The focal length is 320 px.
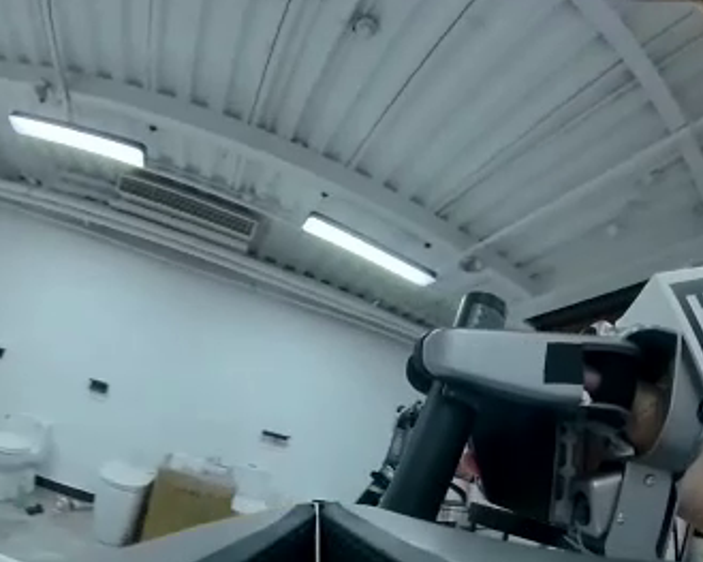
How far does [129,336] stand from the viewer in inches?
101.22

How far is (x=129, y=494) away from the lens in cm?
150.6

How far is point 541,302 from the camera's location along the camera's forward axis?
277.2 centimetres

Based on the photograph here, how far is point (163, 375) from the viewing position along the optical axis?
8.535ft

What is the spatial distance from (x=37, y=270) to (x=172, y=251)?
1.392 m

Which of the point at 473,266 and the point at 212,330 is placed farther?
the point at 212,330

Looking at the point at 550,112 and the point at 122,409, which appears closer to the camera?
the point at 550,112

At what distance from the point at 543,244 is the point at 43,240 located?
4.636 meters

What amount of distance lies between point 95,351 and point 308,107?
2.705 metres

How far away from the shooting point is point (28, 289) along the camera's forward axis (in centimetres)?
223.6

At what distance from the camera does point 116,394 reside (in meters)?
2.336

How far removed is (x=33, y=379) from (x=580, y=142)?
177.60 inches

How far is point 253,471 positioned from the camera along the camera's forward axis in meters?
2.420

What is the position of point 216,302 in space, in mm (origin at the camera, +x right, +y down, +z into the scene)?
(-1357, 189, 3089)

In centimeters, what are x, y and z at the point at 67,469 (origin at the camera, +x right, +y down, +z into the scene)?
(-248.6, 155.6, 186.8)

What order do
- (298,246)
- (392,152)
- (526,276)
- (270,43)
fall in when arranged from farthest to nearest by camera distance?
(298,246) → (526,276) → (392,152) → (270,43)

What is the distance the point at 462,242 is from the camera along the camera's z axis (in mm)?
2607

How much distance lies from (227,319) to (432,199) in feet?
7.197

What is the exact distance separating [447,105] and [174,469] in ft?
9.363

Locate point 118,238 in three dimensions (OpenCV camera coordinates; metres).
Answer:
(-2.314, -0.517, 2.808)

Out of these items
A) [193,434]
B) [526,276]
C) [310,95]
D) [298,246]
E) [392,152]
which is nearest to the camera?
[310,95]

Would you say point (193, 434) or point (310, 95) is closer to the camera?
point (310, 95)

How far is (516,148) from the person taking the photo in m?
1.902
